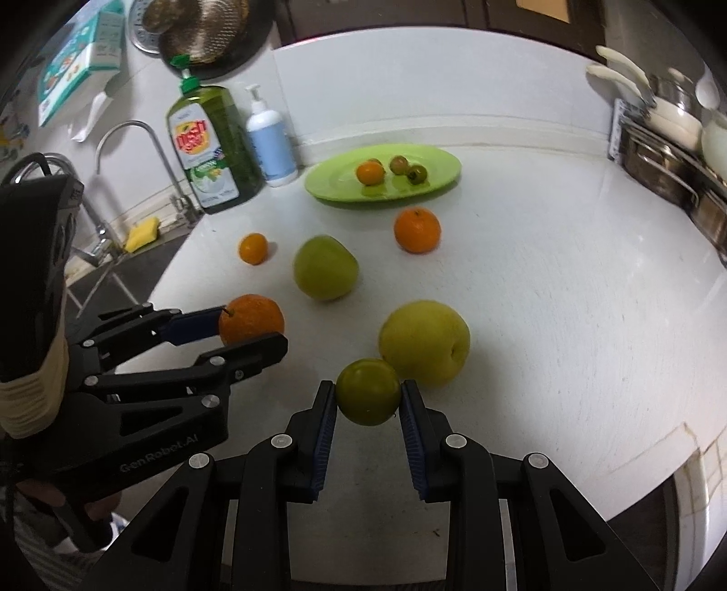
Edge to edge, how wide is the yellow-green round fruit seen at 367,386? A rough figure will do.

0.03 meters

From where this photo was taken, how far away is the dish soap bottle seen at 203,122? A rough figure will do.

0.29 meters

Find the distance between the sink tap seen at 182,204 and the camera. A rough figure will do.

0.42 meters

Which is more close to camera, the yellow-green round fruit seen at 367,386 or the small orange fruit seen at 417,230?

The yellow-green round fruit

